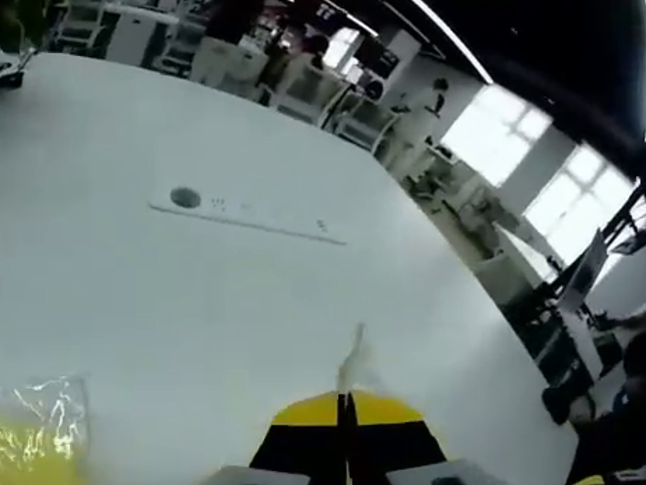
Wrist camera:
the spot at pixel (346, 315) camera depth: 35 centimetres
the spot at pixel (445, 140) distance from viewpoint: 516 centimetres
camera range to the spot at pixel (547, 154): 368 centimetres
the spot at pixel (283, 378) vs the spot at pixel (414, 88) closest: the spot at pixel (283, 378)
